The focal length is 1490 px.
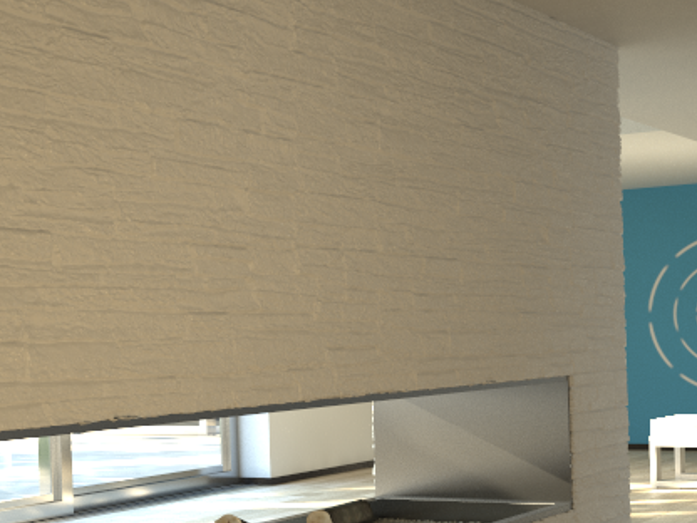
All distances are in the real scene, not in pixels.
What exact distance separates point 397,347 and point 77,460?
582cm

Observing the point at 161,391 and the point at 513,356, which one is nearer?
the point at 161,391

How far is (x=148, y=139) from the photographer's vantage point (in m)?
2.76

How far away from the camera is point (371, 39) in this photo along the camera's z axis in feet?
11.6

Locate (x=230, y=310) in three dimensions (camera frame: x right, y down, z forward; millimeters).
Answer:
(-236, 99, 2964)

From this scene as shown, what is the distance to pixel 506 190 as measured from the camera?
4211 mm

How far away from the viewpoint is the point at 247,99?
121 inches

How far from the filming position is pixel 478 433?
4709 millimetres

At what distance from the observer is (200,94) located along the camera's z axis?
291 cm

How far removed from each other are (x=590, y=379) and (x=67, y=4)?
8.51 feet

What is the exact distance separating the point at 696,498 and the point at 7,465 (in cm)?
406

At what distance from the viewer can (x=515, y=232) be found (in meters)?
4.25

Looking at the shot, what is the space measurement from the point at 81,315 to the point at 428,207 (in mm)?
1387

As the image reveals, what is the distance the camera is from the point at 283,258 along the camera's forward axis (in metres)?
3.16

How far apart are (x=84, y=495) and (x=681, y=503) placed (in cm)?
356

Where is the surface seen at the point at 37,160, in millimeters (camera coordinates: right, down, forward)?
(-521, -170, 2481)

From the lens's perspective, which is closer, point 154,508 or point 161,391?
point 161,391

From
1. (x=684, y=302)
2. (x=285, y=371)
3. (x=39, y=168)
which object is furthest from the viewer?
(x=684, y=302)

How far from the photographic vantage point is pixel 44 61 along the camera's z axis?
8.26 feet

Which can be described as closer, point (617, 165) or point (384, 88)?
point (384, 88)

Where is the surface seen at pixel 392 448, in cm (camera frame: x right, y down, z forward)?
(15, 61, 485)

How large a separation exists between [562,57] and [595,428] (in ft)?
3.78

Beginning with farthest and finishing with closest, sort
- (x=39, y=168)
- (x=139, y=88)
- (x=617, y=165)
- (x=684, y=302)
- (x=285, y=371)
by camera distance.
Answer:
(x=684, y=302)
(x=617, y=165)
(x=285, y=371)
(x=139, y=88)
(x=39, y=168)
